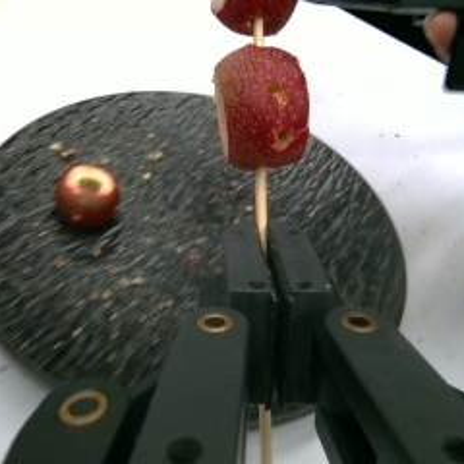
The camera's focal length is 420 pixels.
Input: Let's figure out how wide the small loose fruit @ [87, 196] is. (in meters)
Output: 0.028 m
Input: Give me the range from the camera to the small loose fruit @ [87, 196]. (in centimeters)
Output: 19.1 cm
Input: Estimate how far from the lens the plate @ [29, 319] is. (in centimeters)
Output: 15.5 cm
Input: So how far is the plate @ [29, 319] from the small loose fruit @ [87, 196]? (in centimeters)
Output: 6.2 cm
